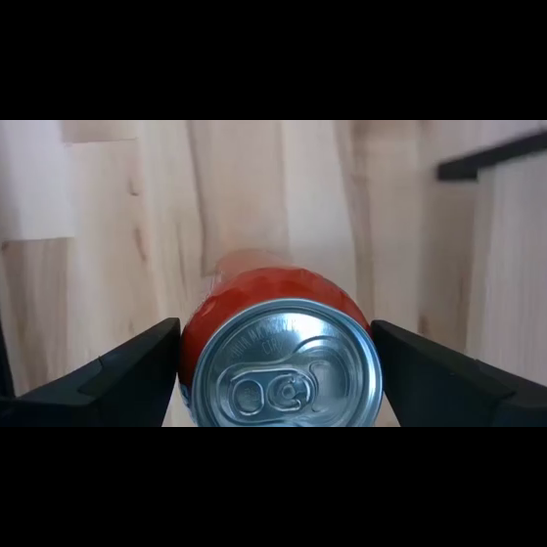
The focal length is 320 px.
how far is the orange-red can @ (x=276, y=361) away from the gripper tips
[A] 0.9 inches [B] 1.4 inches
[A]
